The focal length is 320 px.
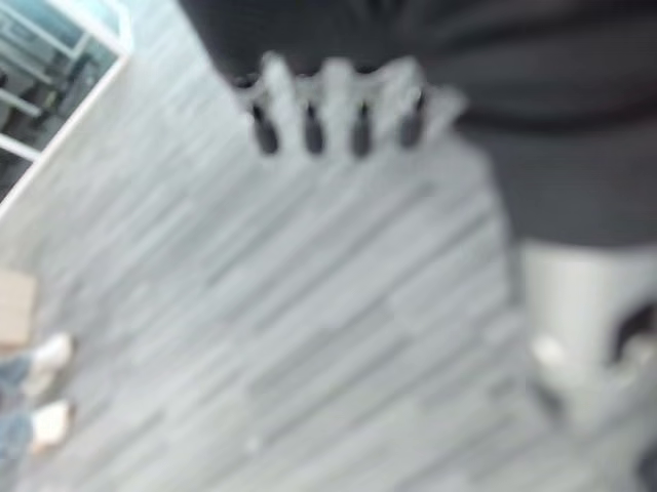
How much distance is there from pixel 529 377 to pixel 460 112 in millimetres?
394

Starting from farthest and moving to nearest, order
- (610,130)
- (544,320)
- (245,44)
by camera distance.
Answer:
(544,320) → (245,44) → (610,130)

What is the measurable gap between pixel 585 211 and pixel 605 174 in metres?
0.010

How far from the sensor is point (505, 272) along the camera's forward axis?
1.391 feet

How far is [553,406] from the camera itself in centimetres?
15.7

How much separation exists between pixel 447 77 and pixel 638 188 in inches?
1.79

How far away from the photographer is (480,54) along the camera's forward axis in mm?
60

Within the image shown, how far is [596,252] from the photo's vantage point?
0.079 metres

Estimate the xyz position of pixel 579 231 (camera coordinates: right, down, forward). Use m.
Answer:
(0.058, -0.008, 0.076)

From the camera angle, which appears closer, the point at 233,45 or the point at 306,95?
the point at 233,45

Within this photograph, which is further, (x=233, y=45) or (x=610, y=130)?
(x=233, y=45)

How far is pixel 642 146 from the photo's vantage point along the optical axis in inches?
2.38

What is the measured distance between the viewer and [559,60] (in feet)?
0.177

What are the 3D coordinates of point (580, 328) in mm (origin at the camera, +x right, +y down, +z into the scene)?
(75, 20, 99)

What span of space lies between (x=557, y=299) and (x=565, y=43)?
0.069m

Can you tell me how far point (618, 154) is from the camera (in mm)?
61

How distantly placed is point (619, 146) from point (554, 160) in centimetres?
1.0

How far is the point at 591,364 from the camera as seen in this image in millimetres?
113

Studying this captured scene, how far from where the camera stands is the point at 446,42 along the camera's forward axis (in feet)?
0.206

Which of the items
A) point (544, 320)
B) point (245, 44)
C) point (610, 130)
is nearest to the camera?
point (610, 130)

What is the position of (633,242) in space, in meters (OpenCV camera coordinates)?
(0.070, -0.005, 0.075)

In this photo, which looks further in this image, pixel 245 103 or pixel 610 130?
pixel 245 103
